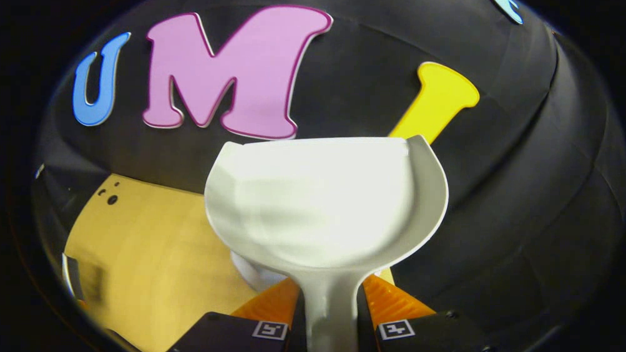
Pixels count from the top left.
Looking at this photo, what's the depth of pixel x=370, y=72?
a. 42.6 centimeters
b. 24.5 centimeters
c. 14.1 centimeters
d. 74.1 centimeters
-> b
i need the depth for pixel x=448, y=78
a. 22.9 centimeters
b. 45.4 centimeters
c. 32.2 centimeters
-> a
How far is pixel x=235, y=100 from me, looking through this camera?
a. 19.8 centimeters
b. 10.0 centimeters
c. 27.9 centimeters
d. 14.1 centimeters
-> c
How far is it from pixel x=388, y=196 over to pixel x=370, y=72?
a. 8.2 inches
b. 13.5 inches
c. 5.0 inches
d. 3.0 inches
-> a
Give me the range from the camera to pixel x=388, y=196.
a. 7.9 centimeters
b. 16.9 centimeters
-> b
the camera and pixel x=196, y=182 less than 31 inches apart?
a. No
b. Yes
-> b
